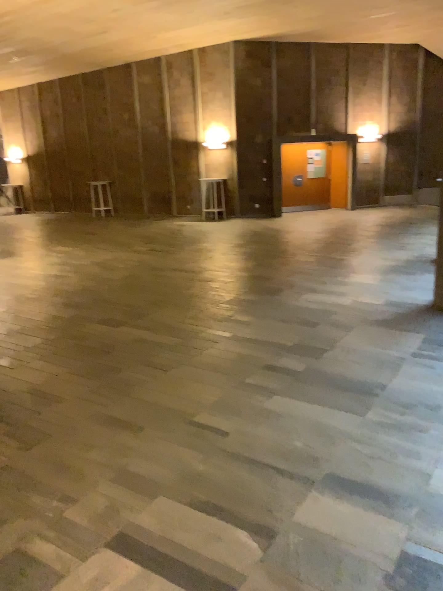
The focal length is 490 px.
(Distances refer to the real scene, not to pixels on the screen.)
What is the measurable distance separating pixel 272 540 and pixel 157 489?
639mm

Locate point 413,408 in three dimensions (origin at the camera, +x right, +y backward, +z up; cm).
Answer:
(119, -302, -74)

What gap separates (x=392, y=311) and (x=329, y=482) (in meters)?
2.90

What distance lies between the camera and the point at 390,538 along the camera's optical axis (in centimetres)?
199

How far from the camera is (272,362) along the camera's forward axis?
12.5 feet

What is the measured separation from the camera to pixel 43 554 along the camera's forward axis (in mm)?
1990

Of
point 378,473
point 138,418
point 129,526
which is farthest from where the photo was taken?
point 138,418

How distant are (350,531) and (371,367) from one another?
1776 mm

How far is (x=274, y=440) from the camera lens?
8.98 ft

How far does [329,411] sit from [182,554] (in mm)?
1398

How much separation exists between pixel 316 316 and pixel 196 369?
1.62 meters

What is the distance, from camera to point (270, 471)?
8.11ft

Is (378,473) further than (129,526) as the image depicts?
Yes

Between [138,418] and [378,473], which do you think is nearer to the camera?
[378,473]

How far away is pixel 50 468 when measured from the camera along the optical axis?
256 cm

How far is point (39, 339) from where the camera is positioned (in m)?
4.53

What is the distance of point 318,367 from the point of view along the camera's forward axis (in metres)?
3.69

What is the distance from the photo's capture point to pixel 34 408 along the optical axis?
323 cm

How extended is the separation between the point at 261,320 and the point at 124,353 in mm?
1390

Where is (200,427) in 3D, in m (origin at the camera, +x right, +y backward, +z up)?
(-0.12, -2.92, -0.82)

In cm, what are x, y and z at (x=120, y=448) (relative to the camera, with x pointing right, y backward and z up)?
(-56, -273, -88)

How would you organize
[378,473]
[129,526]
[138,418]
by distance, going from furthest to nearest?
[138,418] > [378,473] > [129,526]
